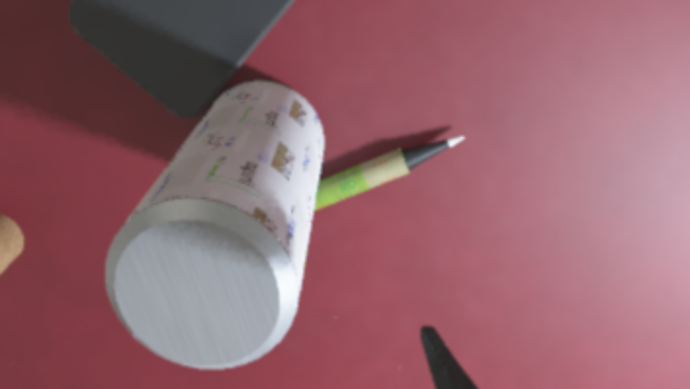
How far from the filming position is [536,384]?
346mm

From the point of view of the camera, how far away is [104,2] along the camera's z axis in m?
0.270

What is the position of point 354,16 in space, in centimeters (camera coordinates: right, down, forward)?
(0.3, -7.1, 28.0)

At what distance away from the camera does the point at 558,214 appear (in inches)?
12.24

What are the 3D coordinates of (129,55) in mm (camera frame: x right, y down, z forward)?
(-90, -58, 279)

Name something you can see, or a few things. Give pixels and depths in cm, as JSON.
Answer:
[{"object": "marker", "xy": [376, 172], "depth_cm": 29.4}, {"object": "can", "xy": [223, 233], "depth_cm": 16.9}]

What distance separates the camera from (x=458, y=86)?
29.0 cm

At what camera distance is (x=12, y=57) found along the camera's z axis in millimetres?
288

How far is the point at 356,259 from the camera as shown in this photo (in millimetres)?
322

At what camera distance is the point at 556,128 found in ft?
0.971

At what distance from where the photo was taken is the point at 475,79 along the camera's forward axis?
0.947 ft
